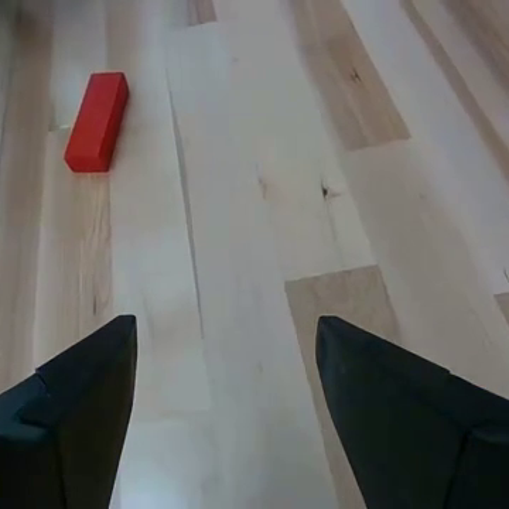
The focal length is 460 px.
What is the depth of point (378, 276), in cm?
21.8
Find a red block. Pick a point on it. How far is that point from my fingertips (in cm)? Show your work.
Where the fingertips would meet: at (230, 339), depth ≈ 11.0 cm
Red block: at (96, 122), depth ≈ 28.7 cm
Ahead = object depth - fingertip depth = 28.7 - 11.0 = 17.7 cm
Right of the fingertips ≈ -6.7 cm
Down from the fingertips ≈ -10.5 cm
Total distance = √(ahead² + right² + down²) = √(17.7² + (-6.7)² + (-10.5)²) = 21.6 cm
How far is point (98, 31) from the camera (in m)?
0.36
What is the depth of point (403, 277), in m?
0.22
